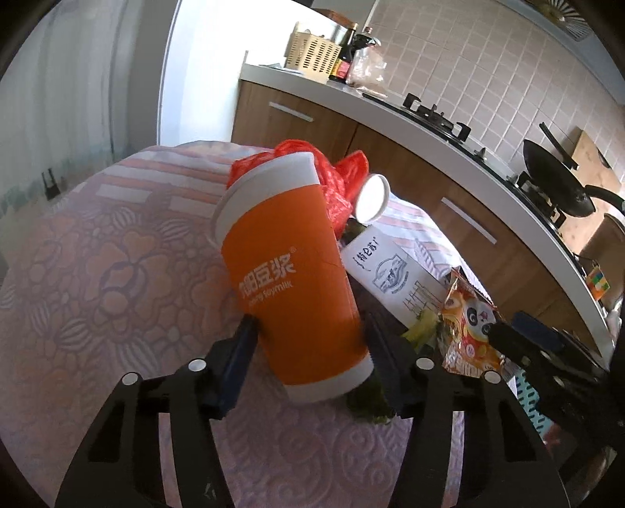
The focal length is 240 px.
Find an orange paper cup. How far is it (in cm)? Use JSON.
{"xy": [270, 224], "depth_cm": 10.5}
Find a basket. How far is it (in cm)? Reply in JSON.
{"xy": [313, 55], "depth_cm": 55.3}
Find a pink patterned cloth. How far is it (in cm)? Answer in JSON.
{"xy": [118, 284], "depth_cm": 13.1}
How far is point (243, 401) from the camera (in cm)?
11.9
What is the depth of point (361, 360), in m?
0.108
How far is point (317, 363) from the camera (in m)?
0.104
